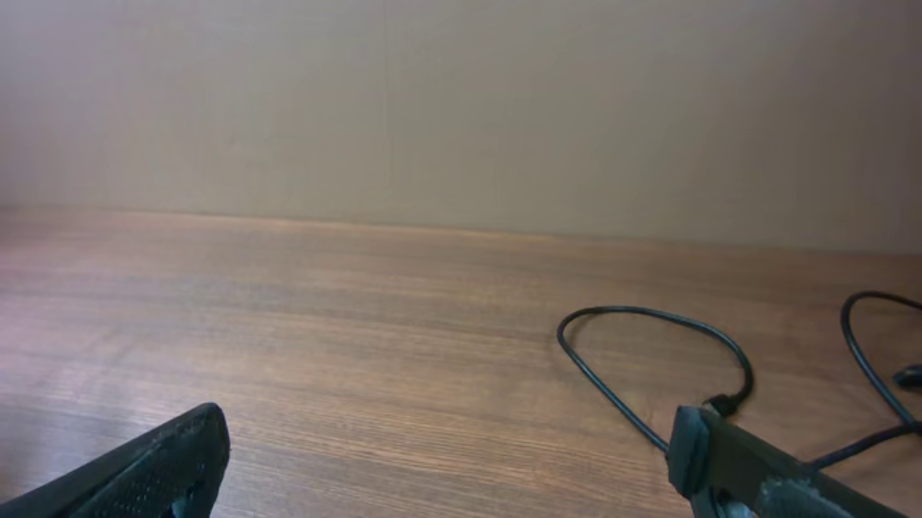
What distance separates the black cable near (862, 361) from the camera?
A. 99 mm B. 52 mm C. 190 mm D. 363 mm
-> D
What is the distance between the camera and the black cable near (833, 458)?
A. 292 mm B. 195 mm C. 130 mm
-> A
